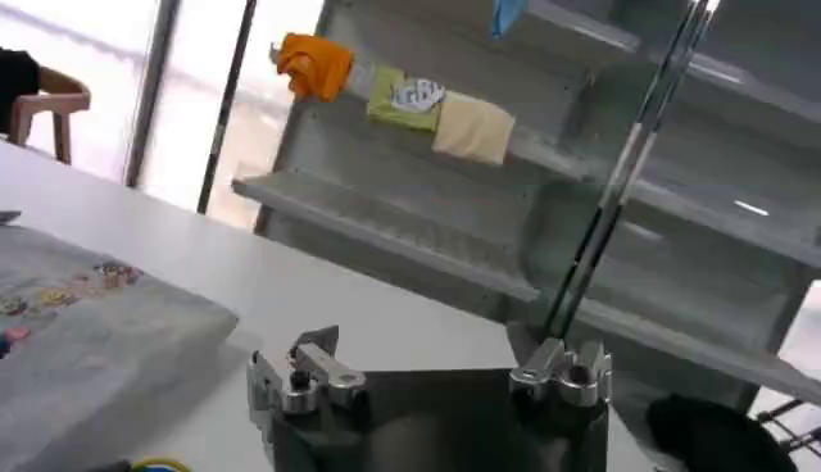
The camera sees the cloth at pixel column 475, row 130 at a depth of 110.6 cm.
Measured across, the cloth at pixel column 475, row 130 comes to 18.4 cm.
